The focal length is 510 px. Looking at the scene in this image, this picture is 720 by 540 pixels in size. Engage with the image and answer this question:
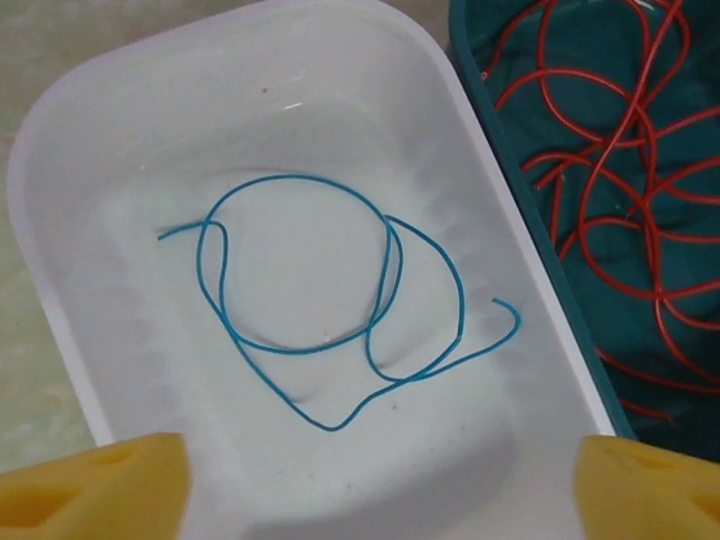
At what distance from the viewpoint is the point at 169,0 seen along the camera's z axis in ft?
0.817

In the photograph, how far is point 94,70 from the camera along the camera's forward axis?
17.7 centimetres

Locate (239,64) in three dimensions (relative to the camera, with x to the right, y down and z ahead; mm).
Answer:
(-48, -83, 206)

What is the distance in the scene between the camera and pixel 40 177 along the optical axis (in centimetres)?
17.7

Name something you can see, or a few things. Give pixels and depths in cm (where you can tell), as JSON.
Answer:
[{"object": "white tray", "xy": [90, 348], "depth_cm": 17.3}, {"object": "blue cable", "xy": [297, 351]}]

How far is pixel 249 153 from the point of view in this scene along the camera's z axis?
0.239 meters

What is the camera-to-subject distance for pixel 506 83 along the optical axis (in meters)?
0.258

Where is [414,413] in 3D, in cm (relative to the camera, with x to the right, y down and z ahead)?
(2.6, 6.7, 23.7)

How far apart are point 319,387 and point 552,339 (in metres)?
0.105

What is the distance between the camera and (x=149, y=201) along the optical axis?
228mm

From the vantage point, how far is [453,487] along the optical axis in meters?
0.235

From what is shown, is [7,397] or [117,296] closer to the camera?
[117,296]

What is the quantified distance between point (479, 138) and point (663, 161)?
0.455ft

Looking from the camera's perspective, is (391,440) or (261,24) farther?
(391,440)

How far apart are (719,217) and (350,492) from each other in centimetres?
23.6

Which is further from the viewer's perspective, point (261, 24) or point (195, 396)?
point (195, 396)

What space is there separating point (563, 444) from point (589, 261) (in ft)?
0.301

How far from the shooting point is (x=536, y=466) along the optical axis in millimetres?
224
